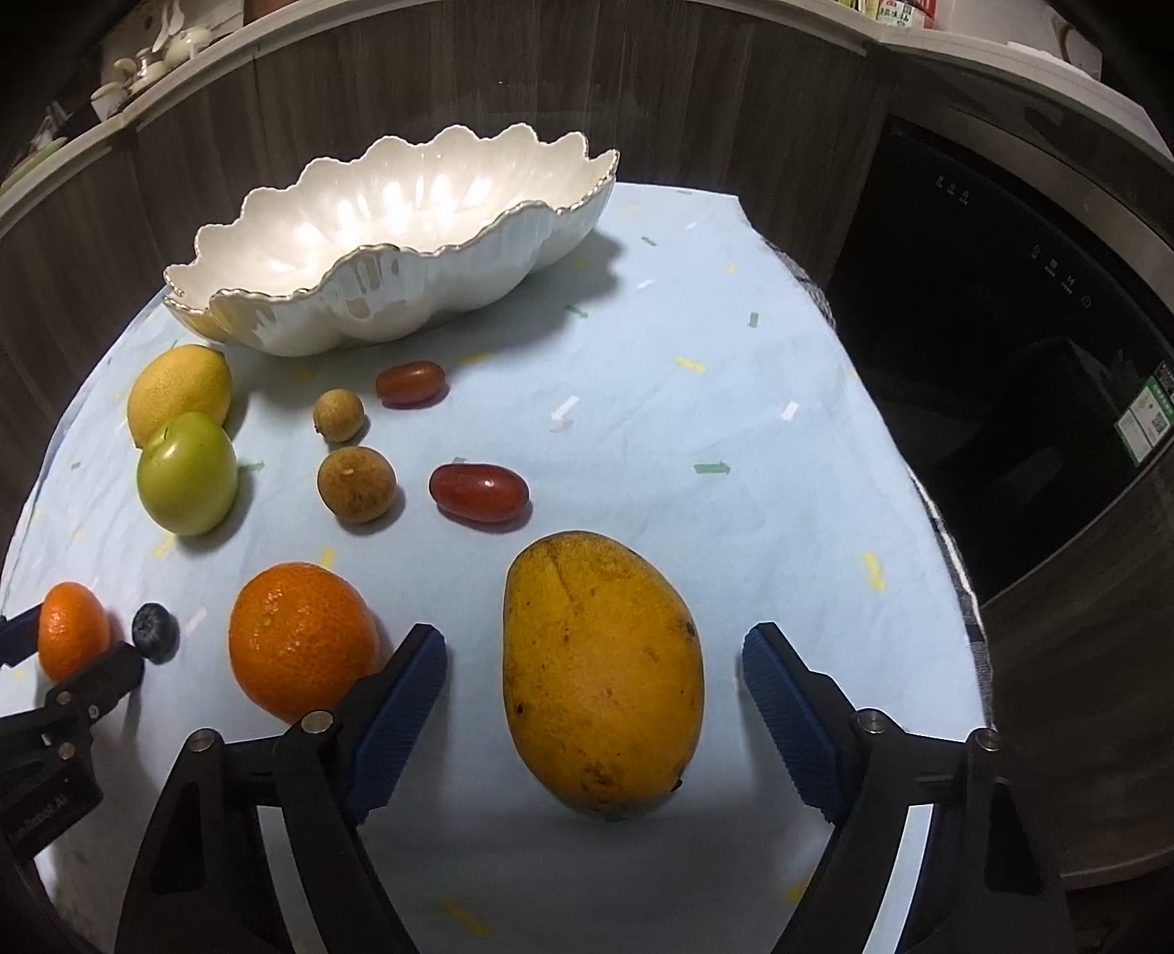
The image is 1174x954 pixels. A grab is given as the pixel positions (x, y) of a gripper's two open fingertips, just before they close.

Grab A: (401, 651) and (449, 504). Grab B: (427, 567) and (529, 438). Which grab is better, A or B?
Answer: B

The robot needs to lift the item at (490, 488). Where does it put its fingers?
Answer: [[464, 552], [492, 454]]

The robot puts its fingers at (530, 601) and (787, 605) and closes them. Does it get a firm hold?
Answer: No

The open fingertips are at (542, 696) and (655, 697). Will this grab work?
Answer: No

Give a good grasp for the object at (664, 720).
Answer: [[467, 681], [725, 659]]

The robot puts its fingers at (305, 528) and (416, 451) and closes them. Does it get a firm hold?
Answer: Yes

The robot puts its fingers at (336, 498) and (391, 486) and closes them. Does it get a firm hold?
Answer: No

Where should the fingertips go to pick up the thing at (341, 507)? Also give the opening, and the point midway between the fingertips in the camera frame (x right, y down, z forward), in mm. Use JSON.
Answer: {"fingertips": [[318, 538], [405, 451]], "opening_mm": 45, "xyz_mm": [-81, -5, 143]}

